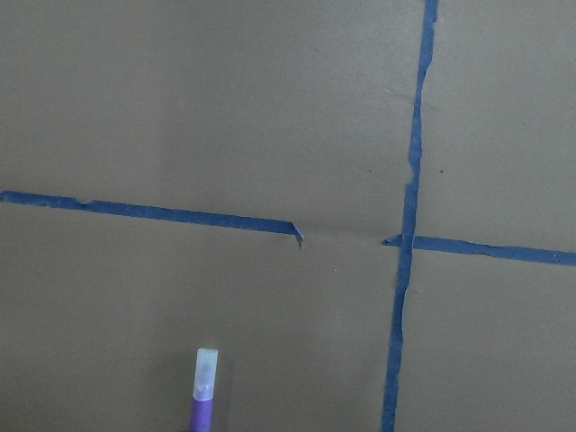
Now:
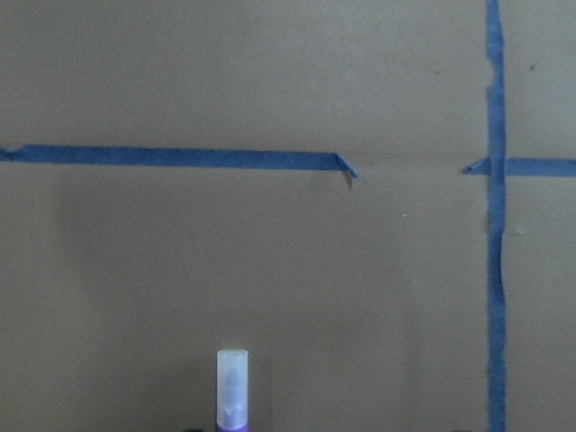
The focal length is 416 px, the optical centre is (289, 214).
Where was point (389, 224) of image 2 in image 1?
[324, 275]
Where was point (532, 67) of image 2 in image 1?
[441, 171]
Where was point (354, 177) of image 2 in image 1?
[301, 240]
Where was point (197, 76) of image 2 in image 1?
[204, 163]
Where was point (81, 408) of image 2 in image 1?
[110, 374]
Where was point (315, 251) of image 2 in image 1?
[271, 288]
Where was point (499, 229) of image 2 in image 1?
[404, 287]
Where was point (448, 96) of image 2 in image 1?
[376, 188]
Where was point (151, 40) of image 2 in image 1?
[177, 137]
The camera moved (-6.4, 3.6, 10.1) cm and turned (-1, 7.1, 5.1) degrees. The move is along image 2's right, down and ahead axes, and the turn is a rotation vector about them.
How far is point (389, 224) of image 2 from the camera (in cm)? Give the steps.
In image 1: (324, 275)
Lens distortion: small
With the camera's turn undone = (324, 275) rotated by (1, -7.1, -5.1) degrees = (277, 266)
Shift in x = 277 - 389 = -112 px
Pixels from centre = 277 - 289 = -12 px
Depth = (focal length · move right - pixels from centre · move ahead) / shift = (416 · (-6.4) - (-12) · 10.1) / (-112) = (-2662.4 - (-121.2)) / (-112) = -2541.2 / (-112) = 22.7 cm
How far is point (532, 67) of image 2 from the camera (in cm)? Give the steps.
In image 1: (441, 171)
Lens distortion: small
With the camera's turn undone = (441, 171) rotated by (1, -7.1, -5.1) degrees = (381, 155)
Shift in x = 381 - 532 = -151 px
Pixels from centre = 381 - 289 = 92 px
Depth = (focal length · move right - pixels from centre · move ahead) / shift = (416 · (-6.4) - 92 · 10.1) / (-151) = (-2662.4 - 929.2) / (-151) = -3591.6 / (-151) = 23.8 cm
